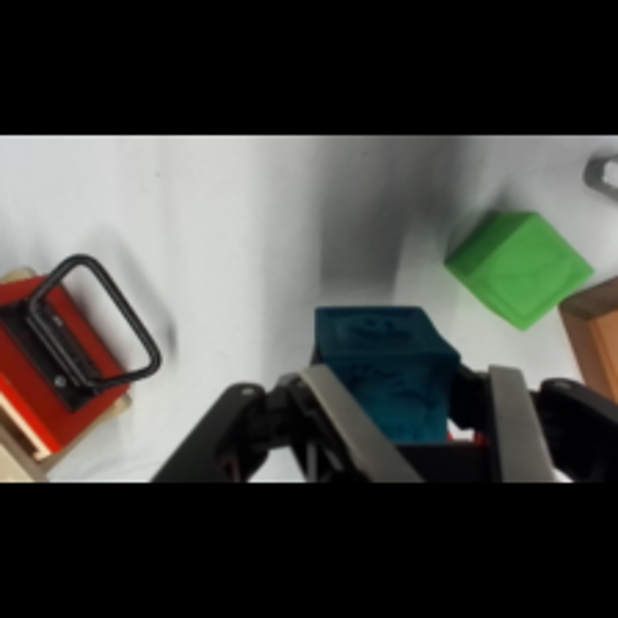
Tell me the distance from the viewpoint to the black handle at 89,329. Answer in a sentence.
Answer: It's about 11 inches away.
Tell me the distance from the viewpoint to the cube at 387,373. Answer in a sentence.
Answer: It's about 5 inches away.
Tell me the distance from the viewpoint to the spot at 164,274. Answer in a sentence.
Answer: It's about 11 inches away.
